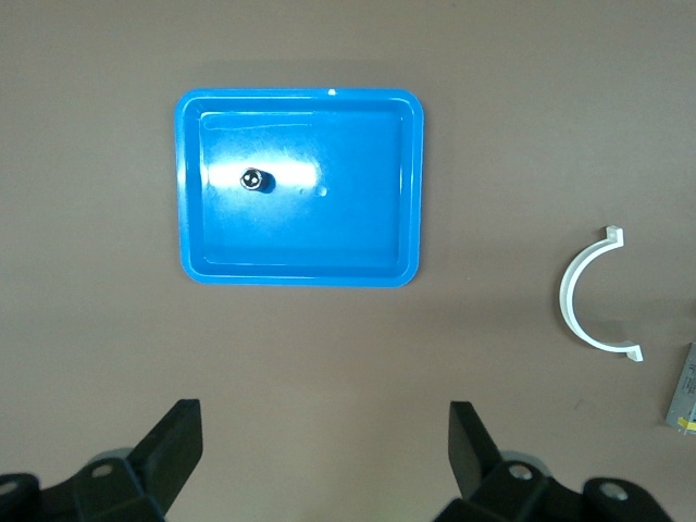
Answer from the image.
how far between pixel (507, 119) and pixel (376, 186)
(Unit: cm) Answer: 19.9 centimeters
Estimate the camera's range to pixel (257, 271). (Unit: cm) Answer: 60.1 centimeters
What is the distance between the camera and pixel (79, 183) (cm)? Answer: 60.0 centimeters
What's the camera's distance to pixel (85, 374) (cm)? Answer: 64.6 centimeters
At what distance from the camera does pixel (376, 186) appear (cm)? Answer: 59.3 centimeters
Guess how far pixel (507, 119) is from the lens. (Unit: cm) Answer: 57.3 centimeters
what depth is pixel (389, 134) at
(Unit: cm) Answer: 58.1 centimeters
